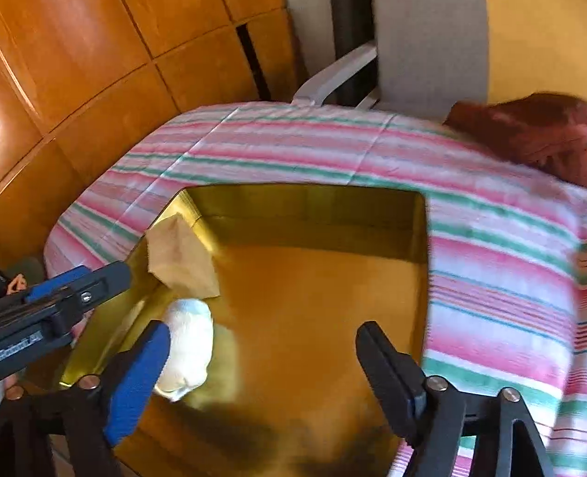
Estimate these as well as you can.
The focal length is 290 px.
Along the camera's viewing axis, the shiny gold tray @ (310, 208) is 286 millimetres out.
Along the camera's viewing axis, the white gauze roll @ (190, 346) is 188 millimetres out.
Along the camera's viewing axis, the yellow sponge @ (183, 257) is 226 millimetres out.
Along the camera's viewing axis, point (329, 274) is 253 millimetres out.
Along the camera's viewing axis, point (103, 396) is 61 millimetres out.
